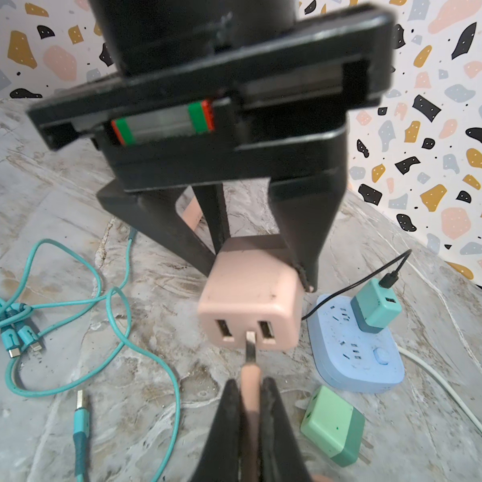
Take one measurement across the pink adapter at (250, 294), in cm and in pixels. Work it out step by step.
True size ~ 4.2 cm
Edge pixels: (249, 330), (253, 236)
Size in pixels = sqrt((253 - 249)**2 + (330 - 236)**2) = 94 px
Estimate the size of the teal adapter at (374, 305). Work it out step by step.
True size ~ 5.2 cm
Edge pixels: (357, 323), (392, 289)
Size in pixels = sqrt((392 - 357)**2 + (323 - 289)**2) = 49 px
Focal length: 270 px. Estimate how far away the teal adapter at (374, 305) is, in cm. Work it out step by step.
Depth = focal length * true size / size in pixels = 270 * 5.2 / 49 = 28.7 cm
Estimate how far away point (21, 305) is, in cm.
22.6
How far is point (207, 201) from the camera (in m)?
0.14
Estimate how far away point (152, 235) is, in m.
0.10
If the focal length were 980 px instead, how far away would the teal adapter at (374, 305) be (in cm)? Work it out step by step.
Depth = focal length * true size / size in pixels = 980 * 5.2 / 49 = 104.0 cm
